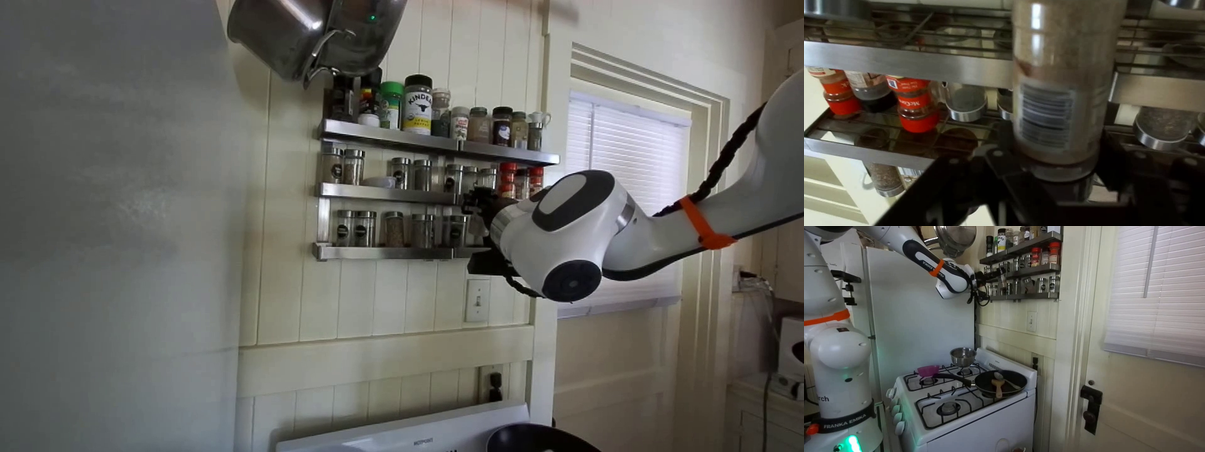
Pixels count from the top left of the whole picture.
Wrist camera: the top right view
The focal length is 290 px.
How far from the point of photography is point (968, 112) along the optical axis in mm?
288

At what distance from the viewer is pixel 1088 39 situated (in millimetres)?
106

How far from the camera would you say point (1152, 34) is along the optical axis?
24.0 cm

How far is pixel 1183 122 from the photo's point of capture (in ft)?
0.80

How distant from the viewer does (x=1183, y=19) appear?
0.24 metres

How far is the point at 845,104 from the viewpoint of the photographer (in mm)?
329

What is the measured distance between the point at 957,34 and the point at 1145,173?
18.5 cm

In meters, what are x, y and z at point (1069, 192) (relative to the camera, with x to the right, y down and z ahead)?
(0.031, 0.038, 0.139)

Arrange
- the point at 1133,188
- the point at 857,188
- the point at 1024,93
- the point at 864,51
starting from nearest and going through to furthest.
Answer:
the point at 1133,188 < the point at 1024,93 < the point at 864,51 < the point at 857,188

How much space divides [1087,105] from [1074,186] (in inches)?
1.67

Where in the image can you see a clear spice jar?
(1062, 49)

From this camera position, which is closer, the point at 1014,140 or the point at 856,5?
the point at 1014,140

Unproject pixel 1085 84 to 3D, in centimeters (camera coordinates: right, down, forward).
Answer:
(3.3, -1.2, 11.6)

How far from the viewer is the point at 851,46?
0.707 feet

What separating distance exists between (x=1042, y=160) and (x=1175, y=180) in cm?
5.4

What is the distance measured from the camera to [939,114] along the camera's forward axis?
323 millimetres

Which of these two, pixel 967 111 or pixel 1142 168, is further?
pixel 967 111

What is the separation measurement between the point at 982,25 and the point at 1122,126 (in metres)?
0.19
